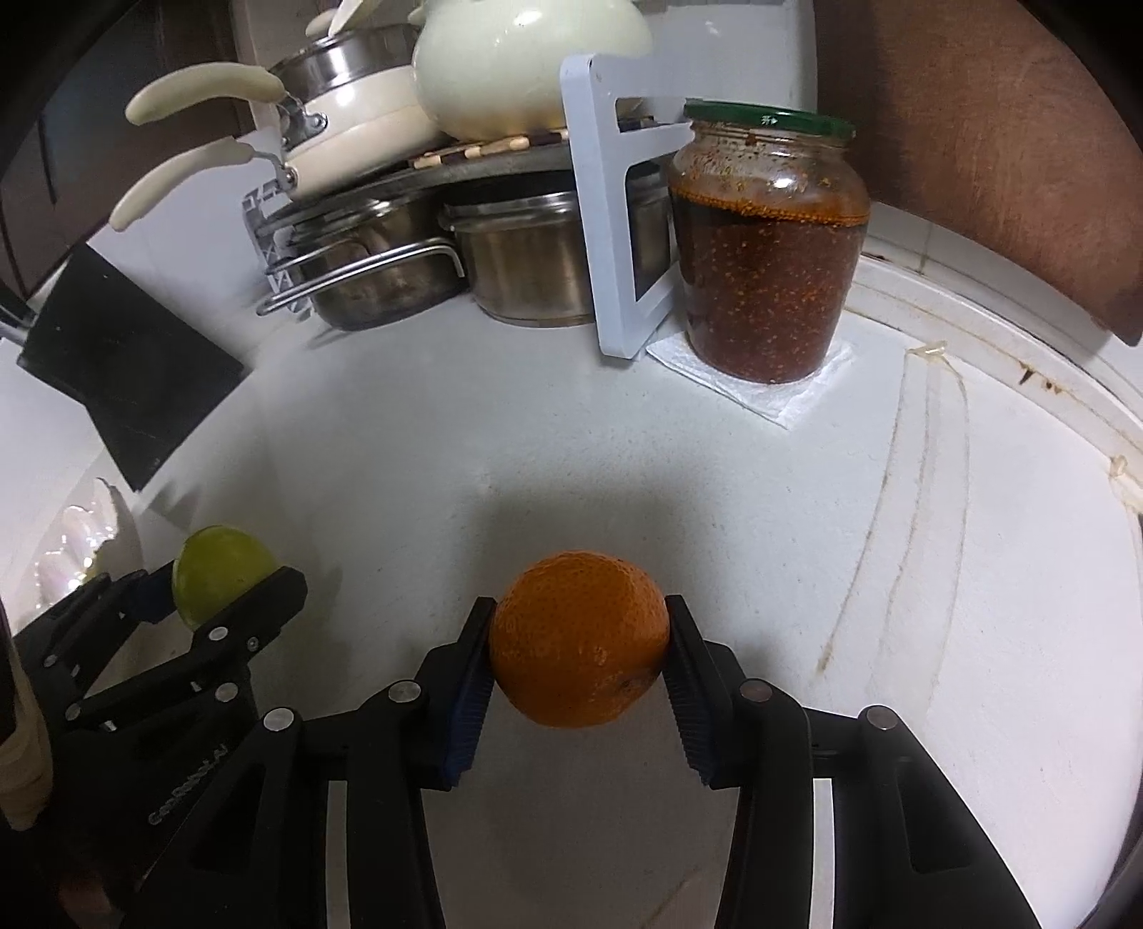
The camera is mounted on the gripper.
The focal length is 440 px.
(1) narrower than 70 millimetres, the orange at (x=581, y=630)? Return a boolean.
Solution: true
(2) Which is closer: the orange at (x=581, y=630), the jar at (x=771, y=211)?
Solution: The orange is closer to the camera.
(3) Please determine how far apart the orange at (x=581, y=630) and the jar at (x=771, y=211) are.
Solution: It's about 173 millimetres.
